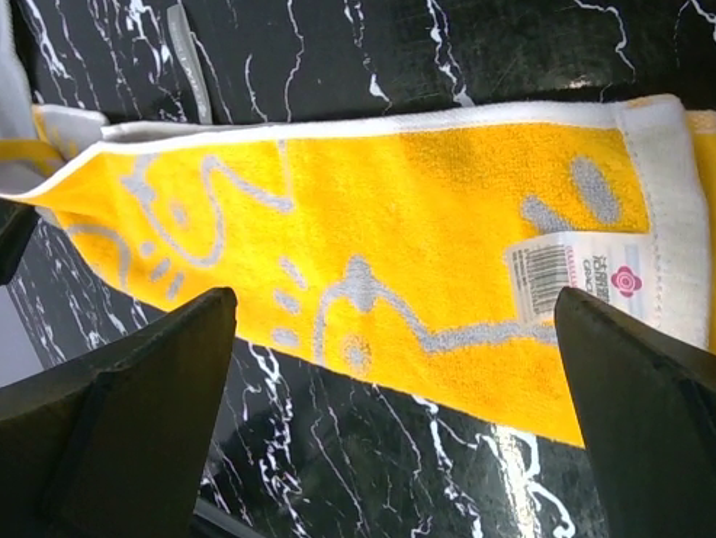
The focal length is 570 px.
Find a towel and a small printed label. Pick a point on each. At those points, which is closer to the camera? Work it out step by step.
Towel: pixel (360, 236), depth: about 24.0 cm
Small printed label: pixel (609, 265), depth: about 17.4 cm
Compare the depths: 17.4 < 24.0
Closer: small printed label
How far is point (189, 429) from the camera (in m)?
0.115
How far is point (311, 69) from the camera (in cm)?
23.6
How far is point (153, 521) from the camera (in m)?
0.099
